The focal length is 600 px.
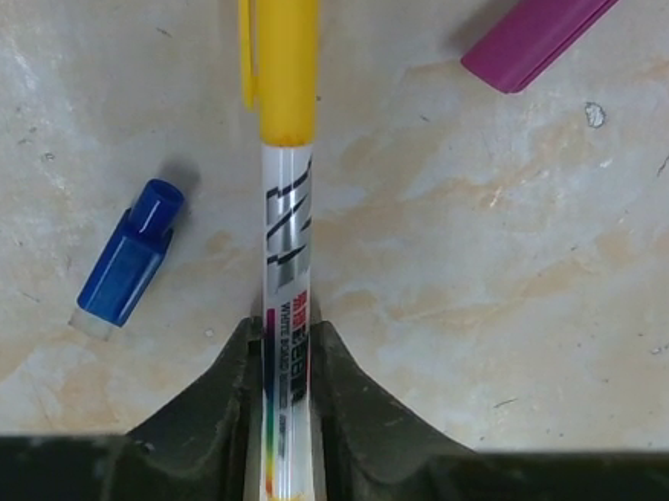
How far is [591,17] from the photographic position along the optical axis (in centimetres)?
11.7

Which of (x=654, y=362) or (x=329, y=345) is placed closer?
(x=329, y=345)

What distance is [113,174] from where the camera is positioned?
0.424ft

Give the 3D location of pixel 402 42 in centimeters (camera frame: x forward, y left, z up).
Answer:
(12.1, -1.3, 4.2)

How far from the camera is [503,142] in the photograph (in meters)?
0.133

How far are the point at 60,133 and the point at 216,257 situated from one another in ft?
0.144

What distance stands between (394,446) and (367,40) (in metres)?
0.080

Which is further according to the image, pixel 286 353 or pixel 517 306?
pixel 517 306

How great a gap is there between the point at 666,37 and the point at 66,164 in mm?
128

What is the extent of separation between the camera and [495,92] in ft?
0.418

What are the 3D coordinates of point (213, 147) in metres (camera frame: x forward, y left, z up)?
(0.128, 0.026, 0.022)

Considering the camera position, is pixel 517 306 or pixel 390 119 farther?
pixel 517 306

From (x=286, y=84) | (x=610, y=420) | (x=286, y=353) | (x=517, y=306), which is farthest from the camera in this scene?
(x=610, y=420)

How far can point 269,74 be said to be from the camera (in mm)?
109

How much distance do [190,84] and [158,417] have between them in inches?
2.71

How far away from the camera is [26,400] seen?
0.514 ft

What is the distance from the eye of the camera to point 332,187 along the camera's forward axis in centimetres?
13.5

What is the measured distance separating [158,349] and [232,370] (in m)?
0.053

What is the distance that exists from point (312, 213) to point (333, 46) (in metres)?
0.037

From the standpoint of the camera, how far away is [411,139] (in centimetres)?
13.1

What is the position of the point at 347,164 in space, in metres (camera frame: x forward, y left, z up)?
(0.132, -0.003, 0.019)

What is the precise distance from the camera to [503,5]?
12.0 centimetres

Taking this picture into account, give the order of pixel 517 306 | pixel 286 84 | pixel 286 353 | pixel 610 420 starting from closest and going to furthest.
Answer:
pixel 286 84 → pixel 286 353 → pixel 517 306 → pixel 610 420
